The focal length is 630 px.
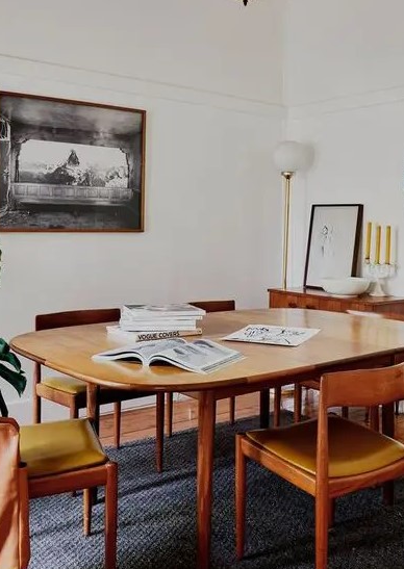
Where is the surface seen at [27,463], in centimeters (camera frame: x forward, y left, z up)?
(188, 52, -53)

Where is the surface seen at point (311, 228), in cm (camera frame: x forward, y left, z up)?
(469, -82, 42)

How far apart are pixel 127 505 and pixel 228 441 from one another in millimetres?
889

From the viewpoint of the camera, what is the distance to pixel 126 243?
13.1 ft

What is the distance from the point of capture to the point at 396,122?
4.10 m

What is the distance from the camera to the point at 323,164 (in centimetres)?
462

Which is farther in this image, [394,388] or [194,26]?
[194,26]

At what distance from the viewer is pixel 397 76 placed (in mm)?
4073

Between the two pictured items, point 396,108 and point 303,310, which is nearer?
point 303,310

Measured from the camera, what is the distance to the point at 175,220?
4.23m

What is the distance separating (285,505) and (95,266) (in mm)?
1888

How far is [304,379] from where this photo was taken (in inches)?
81.3

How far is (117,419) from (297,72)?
2978 mm

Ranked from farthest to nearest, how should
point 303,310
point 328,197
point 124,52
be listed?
point 328,197 > point 124,52 > point 303,310

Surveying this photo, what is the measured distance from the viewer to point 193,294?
14.3 feet

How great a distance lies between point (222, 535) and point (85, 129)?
2.43 meters

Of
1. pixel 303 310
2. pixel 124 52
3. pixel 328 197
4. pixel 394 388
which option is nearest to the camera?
pixel 394 388

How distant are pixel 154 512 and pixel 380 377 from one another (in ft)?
3.82

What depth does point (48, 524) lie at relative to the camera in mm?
2438

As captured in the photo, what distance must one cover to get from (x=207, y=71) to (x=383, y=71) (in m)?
1.18

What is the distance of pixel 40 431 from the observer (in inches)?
84.1

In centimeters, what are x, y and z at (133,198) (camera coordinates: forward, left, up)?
(398, 44, 55)

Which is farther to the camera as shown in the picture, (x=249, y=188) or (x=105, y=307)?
(x=249, y=188)
